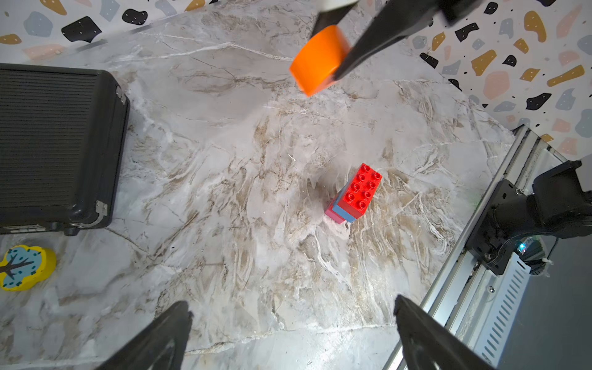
Q1. Horizontal alignment with the black case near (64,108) requires moving which way, left or right?
A1. left

Q2. Quick check: fingertips to the black case, along the approach axis, how far? (Unit: mm)
A2. 222

Q3. How far vertically does the black case sit from the gripper's forward line, in the gripper's own frame? (Unit: mm)
A3. up: 57

